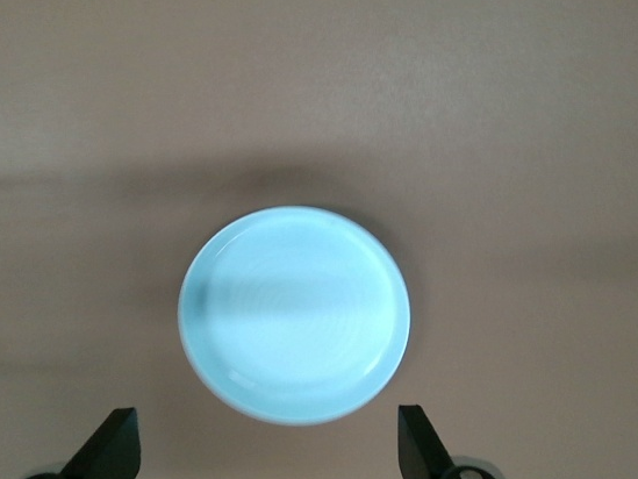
- Please report the distance between the fingertips and the plate at (295, 313).
[A] 12.4 centimeters
[B] 21.7 centimeters
- [B] 21.7 centimeters
